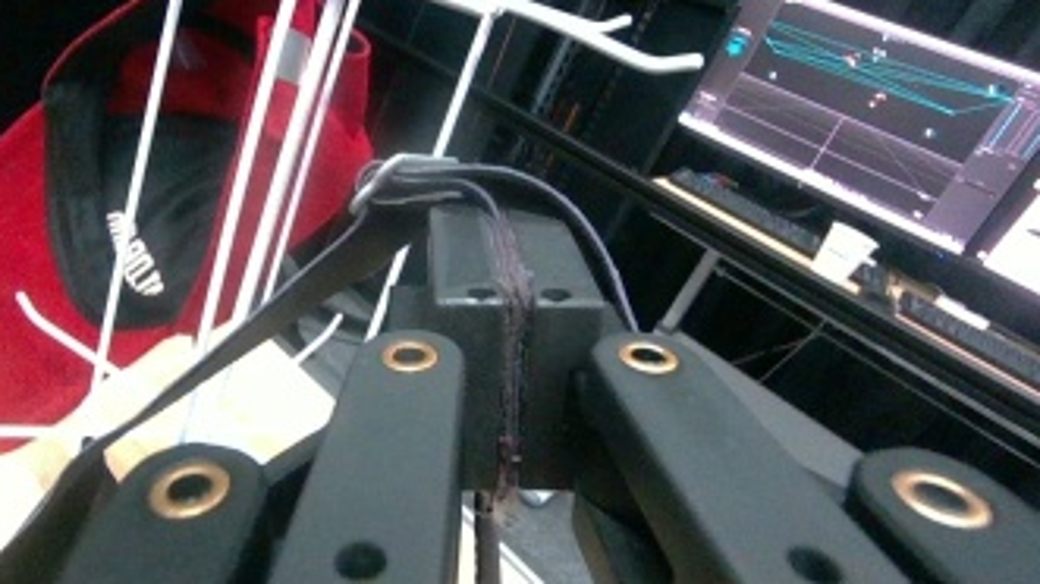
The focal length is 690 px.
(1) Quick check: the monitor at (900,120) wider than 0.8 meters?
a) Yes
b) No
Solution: b
